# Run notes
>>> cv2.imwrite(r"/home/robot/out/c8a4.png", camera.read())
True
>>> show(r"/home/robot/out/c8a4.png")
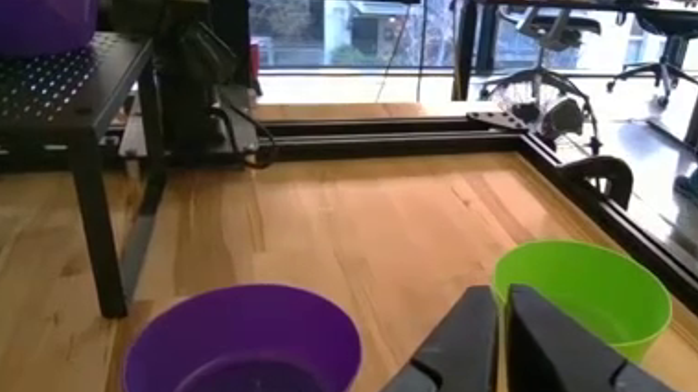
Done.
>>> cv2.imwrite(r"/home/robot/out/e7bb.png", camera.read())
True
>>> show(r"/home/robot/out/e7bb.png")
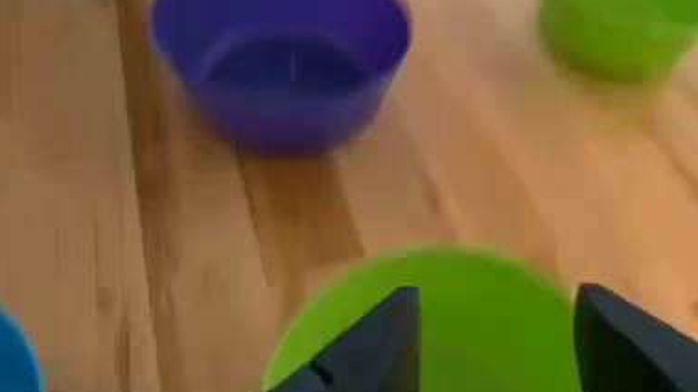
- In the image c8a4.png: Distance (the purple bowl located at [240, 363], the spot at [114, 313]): 9.8 cm.
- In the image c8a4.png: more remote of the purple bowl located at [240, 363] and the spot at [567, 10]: The spot at [567, 10].
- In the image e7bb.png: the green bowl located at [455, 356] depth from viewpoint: 23.1 cm.
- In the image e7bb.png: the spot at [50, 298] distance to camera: 24.4 cm.
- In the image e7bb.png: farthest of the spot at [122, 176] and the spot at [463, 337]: The spot at [122, 176].
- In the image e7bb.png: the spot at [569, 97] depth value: 33.3 cm.
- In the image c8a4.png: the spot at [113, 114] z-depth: 38.9 cm.
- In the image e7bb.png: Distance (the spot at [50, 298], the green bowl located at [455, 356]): 15.6 cm.
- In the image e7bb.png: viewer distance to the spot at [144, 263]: 25.5 cm.
